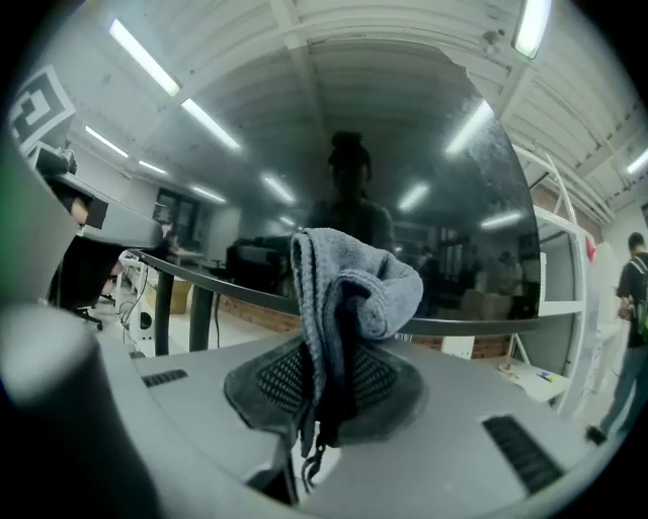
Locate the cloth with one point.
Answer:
(344, 293)

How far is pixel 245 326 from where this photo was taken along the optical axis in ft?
3.131
